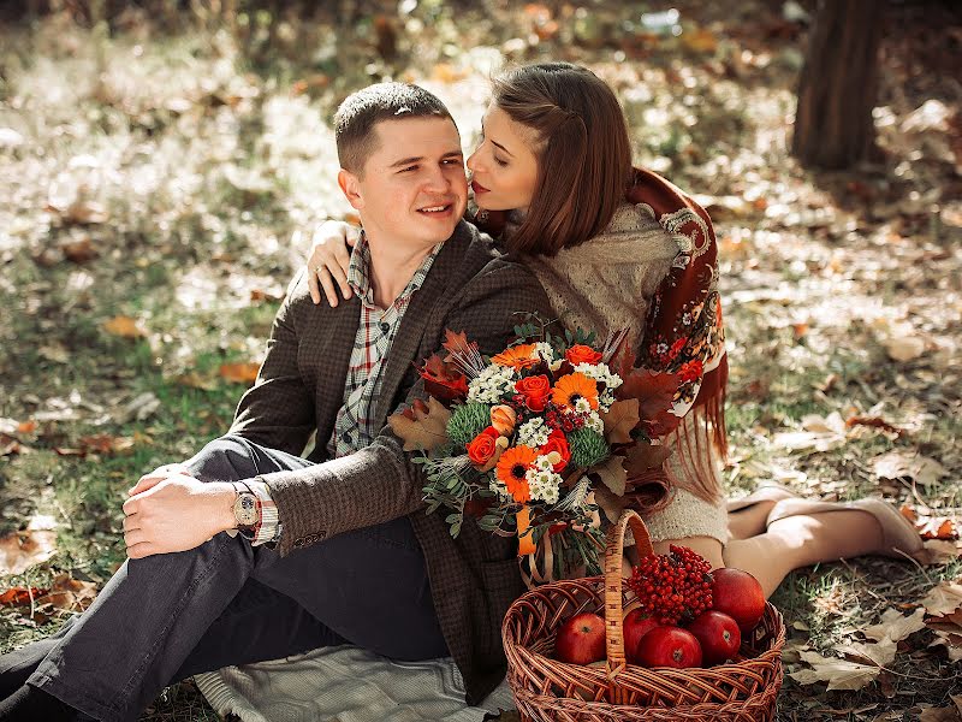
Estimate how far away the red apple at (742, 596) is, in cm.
257.6
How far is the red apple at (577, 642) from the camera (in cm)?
251.8
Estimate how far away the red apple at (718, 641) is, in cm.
247.9
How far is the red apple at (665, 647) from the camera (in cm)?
240.8
